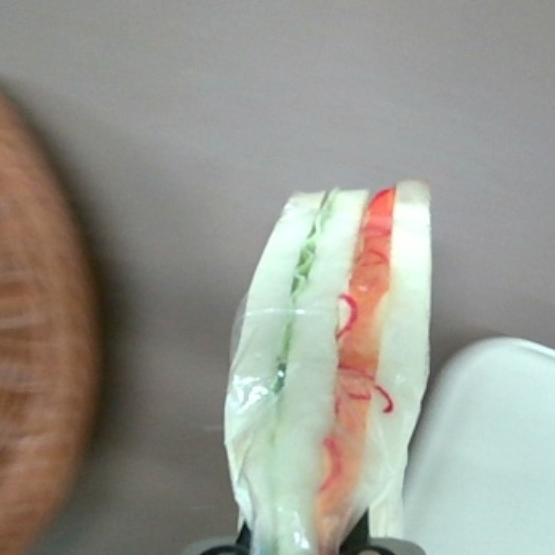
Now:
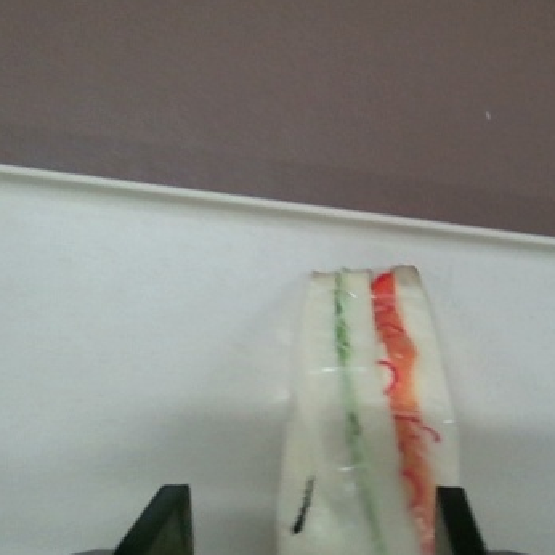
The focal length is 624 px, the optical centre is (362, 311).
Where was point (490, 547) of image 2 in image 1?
on the gripper
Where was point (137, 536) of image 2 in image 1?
on the gripper
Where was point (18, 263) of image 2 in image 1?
[531, 418]
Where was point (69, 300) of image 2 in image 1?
out of view
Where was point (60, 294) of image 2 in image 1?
out of view
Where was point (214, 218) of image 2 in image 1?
out of view
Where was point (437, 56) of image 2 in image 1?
out of view
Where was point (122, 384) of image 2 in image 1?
out of view
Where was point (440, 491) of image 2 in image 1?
on the gripper
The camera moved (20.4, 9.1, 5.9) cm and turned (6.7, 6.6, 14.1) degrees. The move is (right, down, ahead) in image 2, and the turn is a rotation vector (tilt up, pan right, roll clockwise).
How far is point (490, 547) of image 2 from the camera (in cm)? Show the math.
In image 1: it moves with the camera, so can't triangulate
Depth by eye ≈ 27.2 cm
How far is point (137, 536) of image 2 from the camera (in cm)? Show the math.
In image 1: it moves with the camera, so can't triangulate
Depth by eye ≈ 12.8 cm
